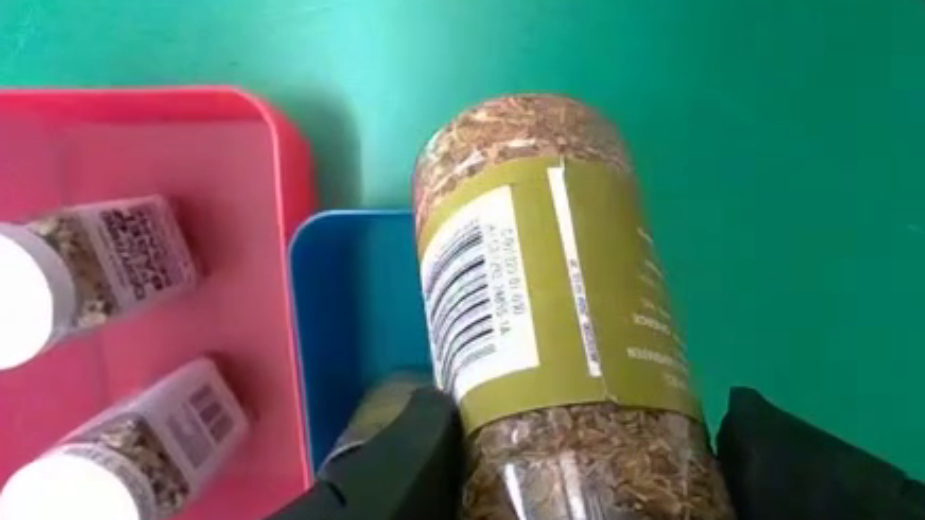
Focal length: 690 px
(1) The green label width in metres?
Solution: 0.039 m or so.
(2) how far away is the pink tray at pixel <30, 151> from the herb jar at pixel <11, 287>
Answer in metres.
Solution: The distance is about 0.099 m.
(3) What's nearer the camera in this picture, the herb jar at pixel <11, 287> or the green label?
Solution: The green label sits closer.
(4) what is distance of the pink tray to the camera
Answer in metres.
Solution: The pink tray sits about 0.271 m away.
